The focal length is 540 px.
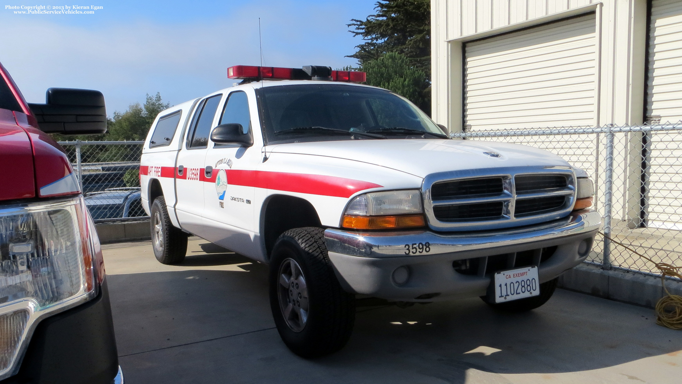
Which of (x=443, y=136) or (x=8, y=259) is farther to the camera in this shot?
(x=443, y=136)

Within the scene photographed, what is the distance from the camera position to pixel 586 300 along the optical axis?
452 centimetres

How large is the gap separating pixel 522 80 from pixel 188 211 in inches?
231

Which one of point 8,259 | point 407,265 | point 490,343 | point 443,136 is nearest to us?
point 8,259

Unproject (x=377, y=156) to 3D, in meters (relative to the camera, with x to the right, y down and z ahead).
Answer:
(0.21, -0.20, 3.00)

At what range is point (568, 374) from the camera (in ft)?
10.0

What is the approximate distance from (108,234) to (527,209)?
670 cm

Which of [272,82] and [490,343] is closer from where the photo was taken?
[490,343]

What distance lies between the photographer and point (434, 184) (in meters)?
2.79

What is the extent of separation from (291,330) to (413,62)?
3459 centimetres

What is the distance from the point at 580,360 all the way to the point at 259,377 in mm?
1927

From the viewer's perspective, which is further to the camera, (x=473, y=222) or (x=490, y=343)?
(x=490, y=343)

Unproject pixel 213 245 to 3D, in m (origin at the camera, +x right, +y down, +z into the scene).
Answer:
(-1.78, 0.76, 7.50)

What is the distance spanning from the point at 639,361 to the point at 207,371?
2596 mm

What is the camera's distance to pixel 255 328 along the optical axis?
393 cm

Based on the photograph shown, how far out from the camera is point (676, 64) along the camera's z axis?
6602mm

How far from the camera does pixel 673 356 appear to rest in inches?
130

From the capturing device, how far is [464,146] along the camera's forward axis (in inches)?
135

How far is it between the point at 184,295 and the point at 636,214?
572cm

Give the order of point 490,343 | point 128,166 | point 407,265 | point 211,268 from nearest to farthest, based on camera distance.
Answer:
point 407,265, point 490,343, point 211,268, point 128,166

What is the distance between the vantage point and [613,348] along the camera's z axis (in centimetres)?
344

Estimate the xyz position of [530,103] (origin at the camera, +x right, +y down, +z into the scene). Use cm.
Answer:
(297, -140, 843)

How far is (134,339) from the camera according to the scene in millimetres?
3801
